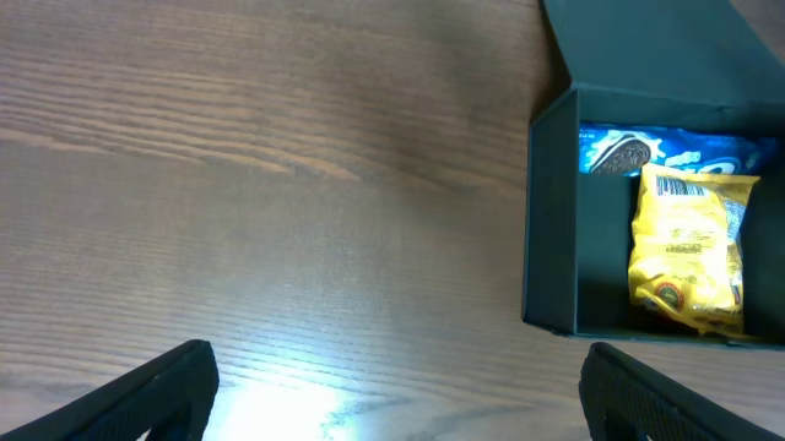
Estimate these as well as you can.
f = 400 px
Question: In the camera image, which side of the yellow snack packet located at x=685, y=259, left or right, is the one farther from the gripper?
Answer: right

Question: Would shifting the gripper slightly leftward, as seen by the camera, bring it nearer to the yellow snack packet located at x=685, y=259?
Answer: no

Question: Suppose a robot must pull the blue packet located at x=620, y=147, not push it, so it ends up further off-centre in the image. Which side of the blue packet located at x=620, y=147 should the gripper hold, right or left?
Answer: right

